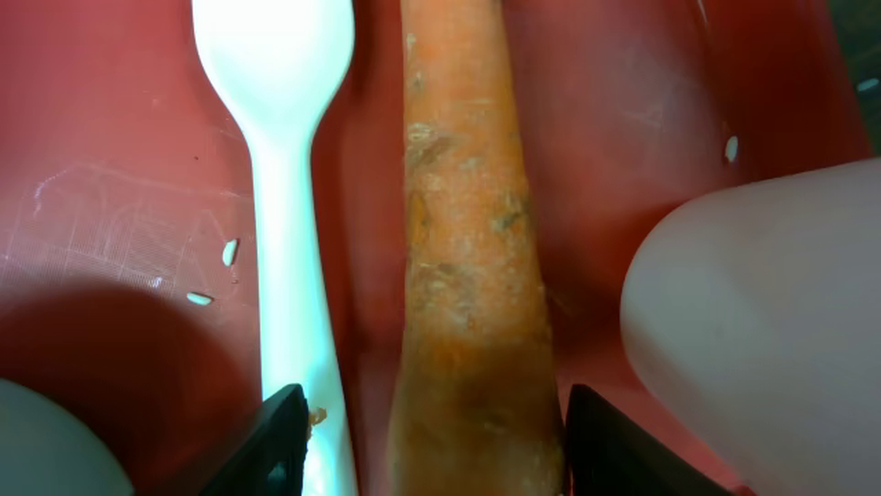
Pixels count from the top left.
Question: what's the side-to-side gap from the fingers to the white spoon
Answer: left by 3.4cm

Question: find the forward offset of the white spoon from the fingertips along the approach axis
Answer: 3.2cm

